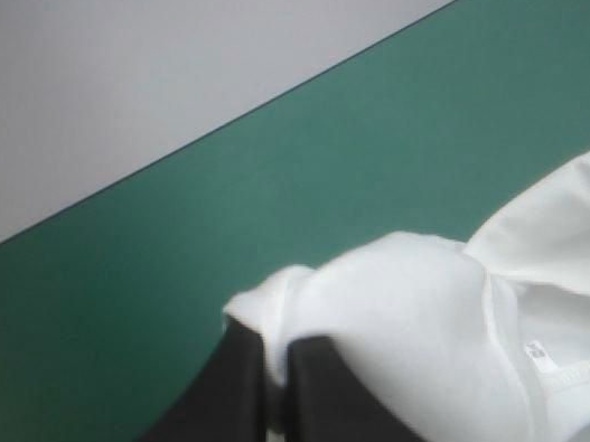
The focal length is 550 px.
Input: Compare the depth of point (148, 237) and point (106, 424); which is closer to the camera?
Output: Of the two, point (148, 237) and point (106, 424), the one nearest the camera is point (106, 424).
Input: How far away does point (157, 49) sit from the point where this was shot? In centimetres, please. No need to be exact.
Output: Seen from the camera, point (157, 49) lies at a depth of 49 cm.
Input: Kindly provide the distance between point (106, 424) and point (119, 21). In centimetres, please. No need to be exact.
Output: As the crow flies, point (106, 424) to point (119, 21) is 36 cm.
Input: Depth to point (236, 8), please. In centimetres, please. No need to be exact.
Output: Point (236, 8) has a depth from the camera of 51 cm.
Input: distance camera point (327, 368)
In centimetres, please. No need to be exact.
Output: Point (327, 368) sits 9 cm from the camera.
